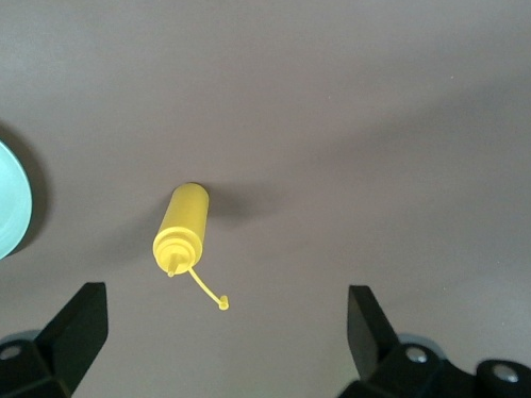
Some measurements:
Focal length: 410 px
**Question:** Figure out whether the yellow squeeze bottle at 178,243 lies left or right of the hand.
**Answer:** left

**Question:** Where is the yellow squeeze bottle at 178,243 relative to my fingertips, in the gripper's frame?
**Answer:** 2.5in left, 2.4in down and 8.7in forward.

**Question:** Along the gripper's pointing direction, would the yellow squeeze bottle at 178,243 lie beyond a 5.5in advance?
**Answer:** Yes.

